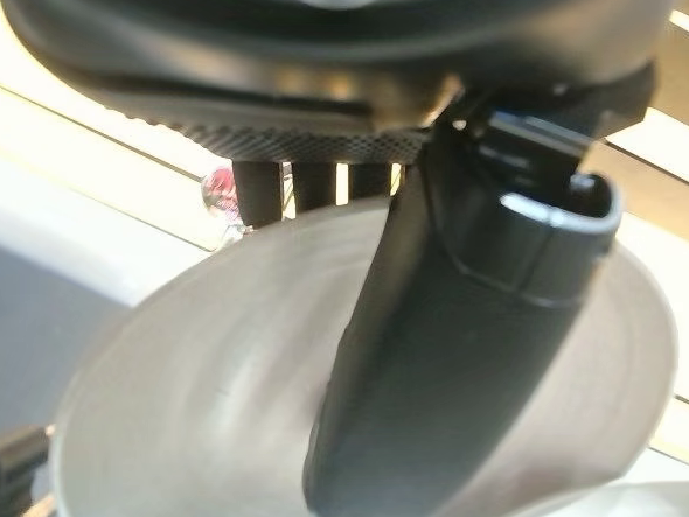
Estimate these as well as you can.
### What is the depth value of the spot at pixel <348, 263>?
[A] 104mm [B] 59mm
[A]

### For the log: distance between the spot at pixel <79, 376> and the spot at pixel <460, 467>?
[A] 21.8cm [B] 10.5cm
[B]

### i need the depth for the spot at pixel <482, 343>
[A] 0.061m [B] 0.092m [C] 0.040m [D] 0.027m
[A]

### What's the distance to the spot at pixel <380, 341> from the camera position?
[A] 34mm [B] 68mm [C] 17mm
[B]

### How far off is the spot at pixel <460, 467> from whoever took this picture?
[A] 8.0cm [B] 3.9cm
[A]

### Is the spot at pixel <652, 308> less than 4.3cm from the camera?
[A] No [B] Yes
[A]

